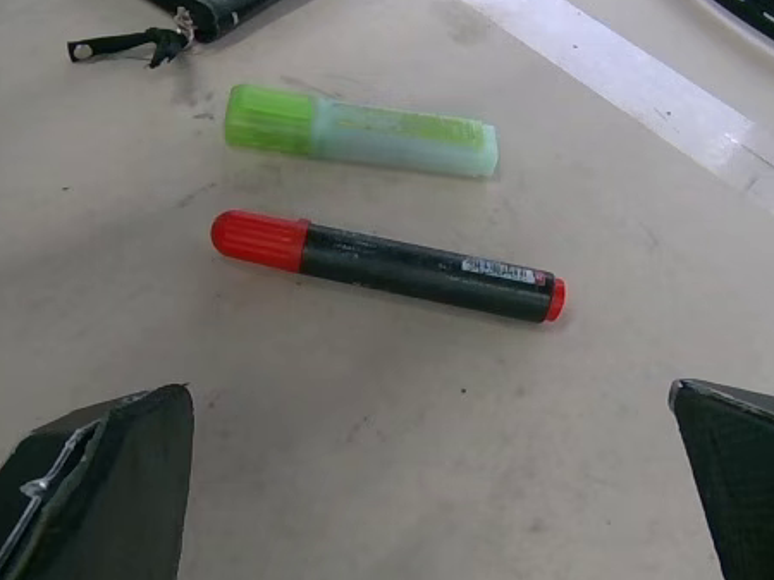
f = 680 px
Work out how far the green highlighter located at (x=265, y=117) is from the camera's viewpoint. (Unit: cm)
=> Around 24.5 cm.
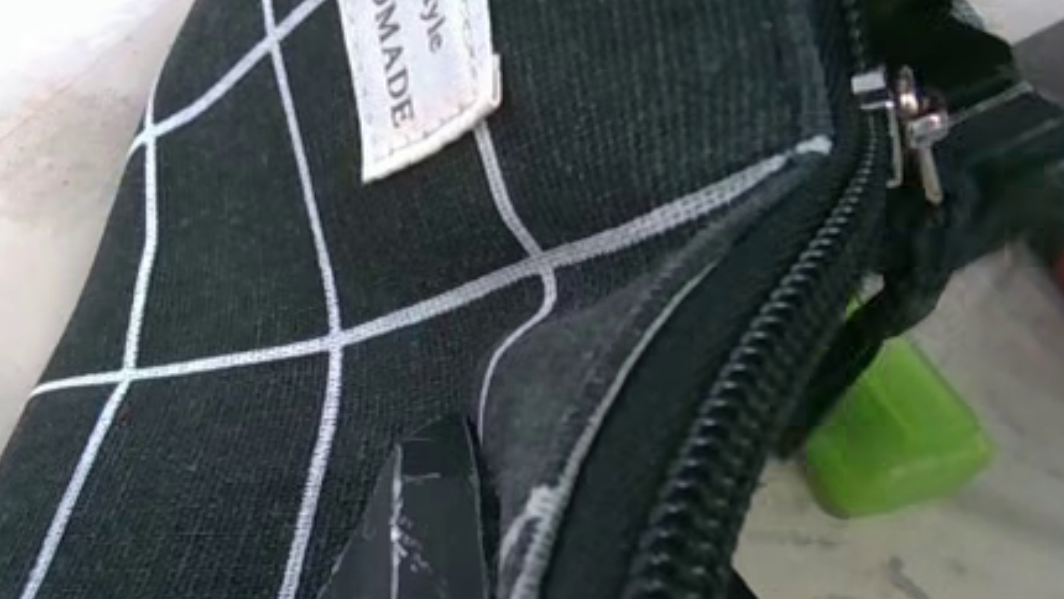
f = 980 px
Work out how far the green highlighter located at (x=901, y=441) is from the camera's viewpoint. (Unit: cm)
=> Around 14.8 cm.
